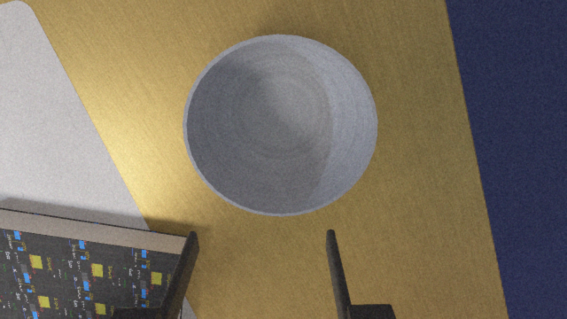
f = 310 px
Prompt: Going 42 cm along the direction the fingers point: short of the bowl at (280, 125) still? True or false?
Response: False

Prompt: Given the gripper's current pointing direction, how far ahead of the fingertips is the book? In cm, please.
Response: 14.7

Prompt: how far is the surface at (110, 196) in front of gripper along the direction its pointing
In cm, please.
Response: 17.8

